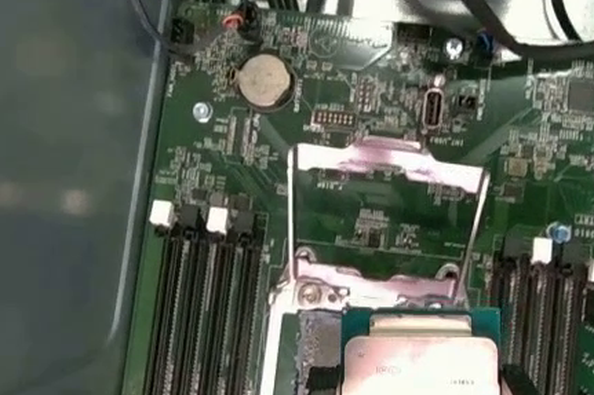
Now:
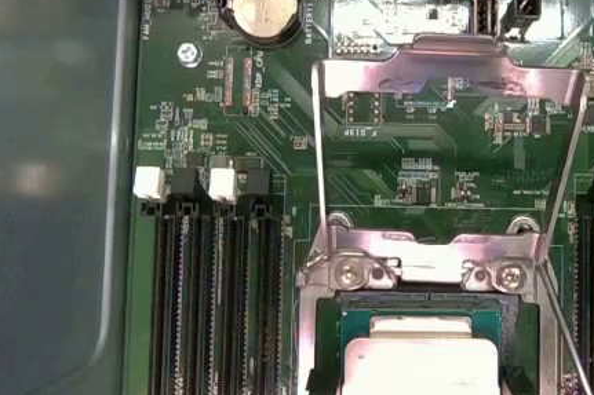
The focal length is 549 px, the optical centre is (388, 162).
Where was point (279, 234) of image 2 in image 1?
[258, 260]
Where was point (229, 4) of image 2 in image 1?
[236, 77]
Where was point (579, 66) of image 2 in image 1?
[507, 149]
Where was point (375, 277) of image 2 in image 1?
[330, 300]
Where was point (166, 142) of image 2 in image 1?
[177, 179]
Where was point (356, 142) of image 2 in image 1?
[326, 193]
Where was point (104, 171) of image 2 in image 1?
[127, 199]
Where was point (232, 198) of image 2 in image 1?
[224, 231]
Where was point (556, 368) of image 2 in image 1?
hidden
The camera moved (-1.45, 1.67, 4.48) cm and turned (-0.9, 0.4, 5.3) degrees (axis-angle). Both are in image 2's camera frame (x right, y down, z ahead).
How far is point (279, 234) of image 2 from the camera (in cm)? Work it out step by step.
In image 1: (258, 260)
Lens distortion: small
With the camera's turn undone = (258, 260) rotated by (0.9, -0.4, -5.3) degrees = (264, 263)
Disparity in y = 263 − 234 = 29 px
Pixels from centre = 263 − 162 = 101 px
Depth = (focal length × move down − pixels from centre × move ahead) / disparity = (549 × 1.67 − 101 × 4.48) / 29 = (916.83 − 452.48) / 29 = 464.35 / 29 = 16.0 cm
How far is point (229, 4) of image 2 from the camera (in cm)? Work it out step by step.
In image 1: (236, 77)
Lens distortion: small
With the camera's turn undone = (236, 77) rotated by (0.9, -0.4, -5.3) degrees = (224, 83)
Disparity in y = 83 − 4 = 79 px
Pixels from centre = 83 − 162 = -79 px
Depth = (focal length × move down − pixels from centre × move ahead) / disparity = (549 × 1.67 − (-79) × 4.48) / 79 = (916.83 − (-353.92)) / 79 = 1270.75 / 79 = 16.1 cm
